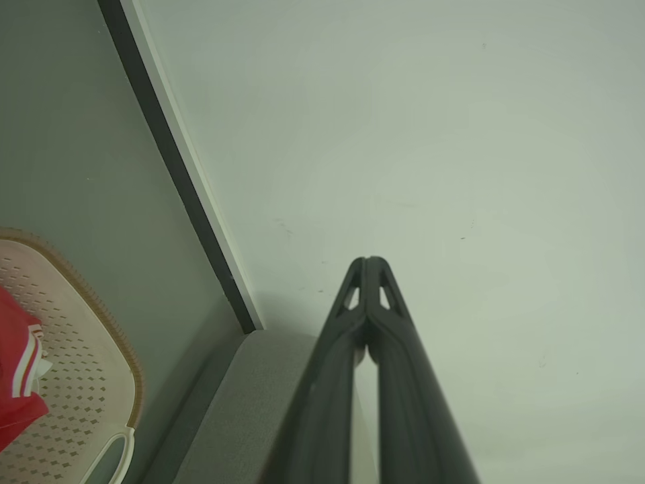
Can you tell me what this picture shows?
A gripper's closed fingers point toward a pale wall, with a perforated laundry-style basket holding red fabric at the left.

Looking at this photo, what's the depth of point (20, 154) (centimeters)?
43.1

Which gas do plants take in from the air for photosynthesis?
Carbon dioxide

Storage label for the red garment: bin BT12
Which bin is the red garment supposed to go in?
The red garment should go in bin BT12.

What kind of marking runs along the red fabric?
White stripes

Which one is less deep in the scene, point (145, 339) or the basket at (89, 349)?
basket at (89, 349)

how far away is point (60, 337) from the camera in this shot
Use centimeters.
38.7

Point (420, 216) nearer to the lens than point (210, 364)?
yes

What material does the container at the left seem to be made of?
Plastic

